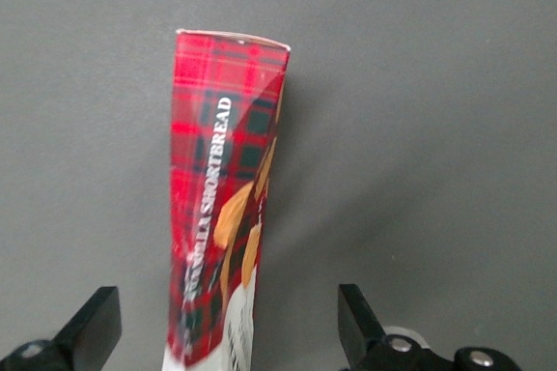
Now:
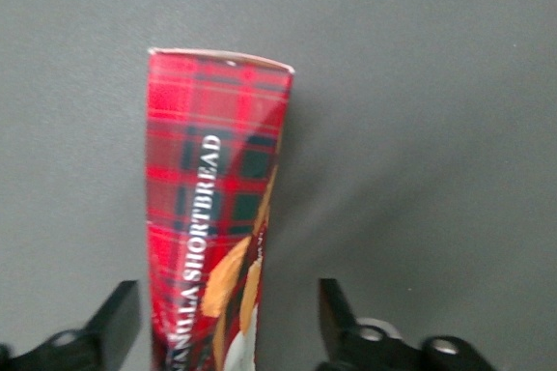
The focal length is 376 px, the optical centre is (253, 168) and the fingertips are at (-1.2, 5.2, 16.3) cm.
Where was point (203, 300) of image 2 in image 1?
[215, 229]
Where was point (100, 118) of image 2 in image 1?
[121, 98]
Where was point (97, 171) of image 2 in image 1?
[117, 145]
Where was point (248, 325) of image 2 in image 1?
[248, 281]
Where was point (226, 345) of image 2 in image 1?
[230, 288]
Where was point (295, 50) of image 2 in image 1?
[294, 41]
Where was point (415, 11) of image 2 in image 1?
[400, 9]
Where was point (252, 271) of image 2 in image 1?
[253, 233]
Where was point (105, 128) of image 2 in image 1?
[125, 107]
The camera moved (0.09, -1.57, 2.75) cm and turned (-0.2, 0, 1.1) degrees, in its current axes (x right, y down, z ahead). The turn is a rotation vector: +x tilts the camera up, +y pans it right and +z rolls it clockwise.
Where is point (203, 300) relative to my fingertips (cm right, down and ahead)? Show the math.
Same point in image 1: (215, 229)
Lens distortion: small
With the camera's turn undone = (215, 229) rotated by (0.2, 0, -1.1) degrees = (216, 228)
Disparity in y = 228 - 300 = -72 px
Pixels from centre = 228 - 168 = 60 px
Depth = (focal length * move down - pixels from centre * move ahead) / disparity = (376 * (-1.57) - 60 * 2.75) / (-72) = (-590.32 - 165) / (-72) = -755.32 / (-72) = 10.5 cm
Right of the camera = (x - centre x) * depth / focal length = (203 - 253) * 10.5 / 376 = -1.4 cm
Down from the camera = (y - centre y) * depth / focal length = (300 - 168) * 10.5 / 376 = 3.7 cm
From the fingertips = (right, down, depth) - fingertips = (-1.4, 3.7, 10.5) - (-1.2, 5.2, 16.3) = (-0.2, -1.5, -5.8) cm
Between the fingers? no
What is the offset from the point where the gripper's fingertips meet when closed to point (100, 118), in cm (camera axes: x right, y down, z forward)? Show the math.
Same point in image 1: (121, 98)
Lens distortion: small
With the camera's turn undone = (121, 98) rotated by (0.2, 0, -1.1) degrees = (120, 99)
Disparity in x = 120 - 100 = 20 px
Pixels from centre = 120 - 253 = -133 px
Depth = (focal length * move right - pixels from centre * move ahead) / disparity = (376 * 0.09 - (-133) * 2.75) / 20 = (33.84 - (-365.75)) / 20 = 399.59 / 20 = 20.0 cm
Right of the camera = (x - centre x) * depth / focal length = (100 - 253) * 20.0 / 376 = -8.1 cm
Down from the camera = (y - centre y) * depth / focal length = (118 - 168) * 20.0 / 376 = -2.7 cm
From the fingertips = (right, down, depth) - fingertips = (-8.1, -2.7, 20.0) - (-1.2, 5.2, 16.3) = (-6.9, -7.9, 3.7) cm
Between the fingers? no
